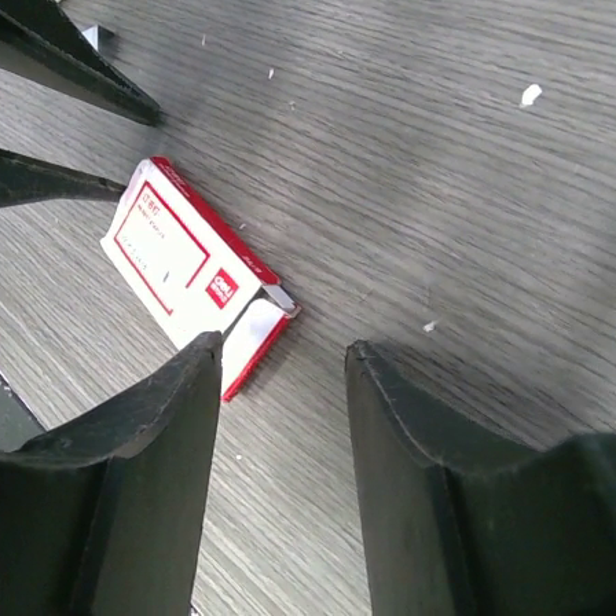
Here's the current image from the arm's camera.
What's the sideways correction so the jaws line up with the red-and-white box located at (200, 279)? 2.6 centimetres left.
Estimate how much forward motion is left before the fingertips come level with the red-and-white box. 2.9 centimetres.
